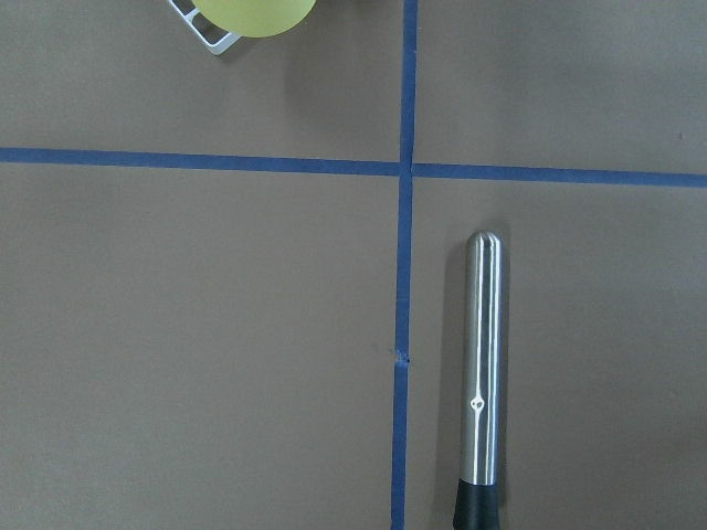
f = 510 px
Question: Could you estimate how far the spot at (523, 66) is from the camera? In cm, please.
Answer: approximately 37.0 cm

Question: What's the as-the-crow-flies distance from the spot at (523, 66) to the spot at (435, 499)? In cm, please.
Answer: approximately 31.8 cm

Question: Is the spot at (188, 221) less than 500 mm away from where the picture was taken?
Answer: yes

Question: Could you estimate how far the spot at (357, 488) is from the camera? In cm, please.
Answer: approximately 36.6 cm

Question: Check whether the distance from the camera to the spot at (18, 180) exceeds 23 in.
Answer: no

